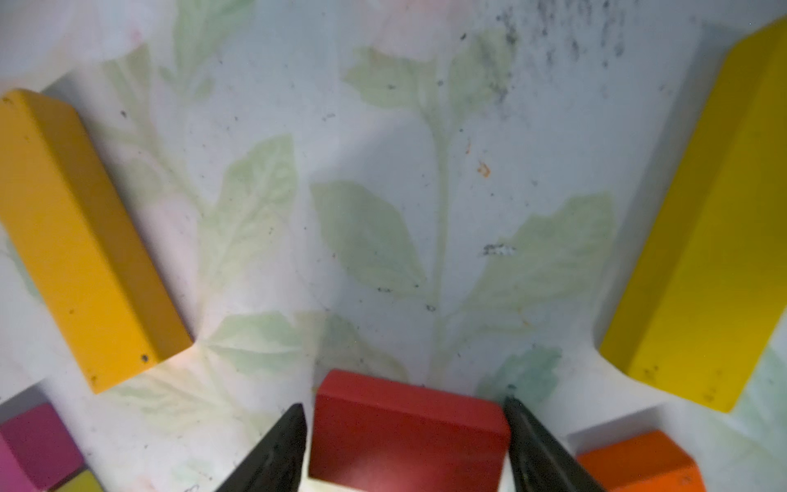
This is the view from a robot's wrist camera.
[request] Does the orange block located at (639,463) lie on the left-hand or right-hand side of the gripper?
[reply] right
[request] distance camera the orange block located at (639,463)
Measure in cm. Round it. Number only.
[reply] 8
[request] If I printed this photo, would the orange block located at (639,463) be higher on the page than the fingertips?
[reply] no
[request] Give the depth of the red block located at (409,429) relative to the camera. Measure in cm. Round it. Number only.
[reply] 8
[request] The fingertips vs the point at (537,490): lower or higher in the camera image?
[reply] higher
